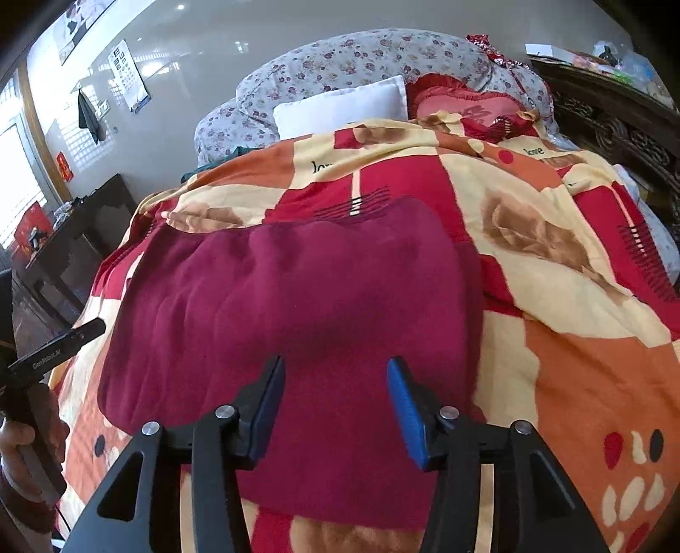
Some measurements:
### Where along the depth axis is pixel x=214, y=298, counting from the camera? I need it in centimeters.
In camera coordinates, pixel x=214, y=298 has a depth of 22.1 cm.

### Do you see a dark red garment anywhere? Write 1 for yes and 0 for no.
1

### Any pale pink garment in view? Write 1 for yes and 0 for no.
0

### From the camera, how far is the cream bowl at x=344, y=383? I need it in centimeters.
I can't find the cream bowl in this picture.

